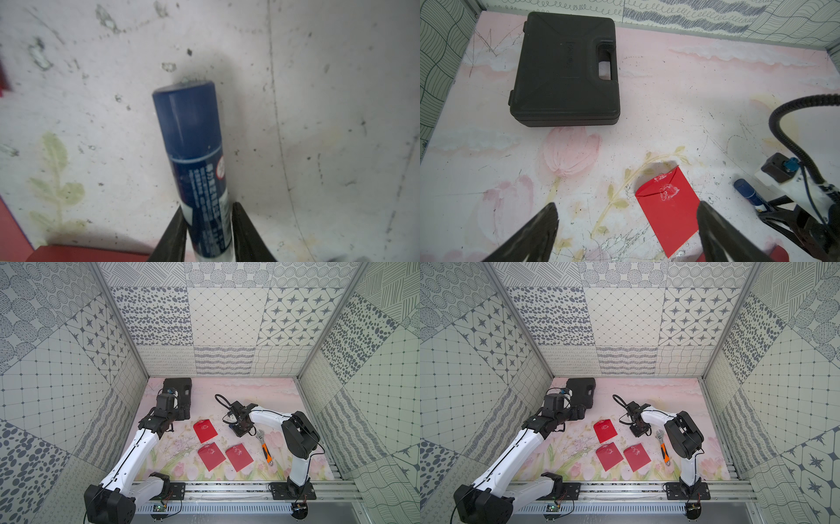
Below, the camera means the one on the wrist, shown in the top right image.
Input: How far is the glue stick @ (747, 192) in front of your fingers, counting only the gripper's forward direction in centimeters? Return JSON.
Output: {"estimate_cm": 14.7}
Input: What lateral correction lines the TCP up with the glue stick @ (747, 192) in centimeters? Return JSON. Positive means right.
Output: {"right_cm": 24.4}
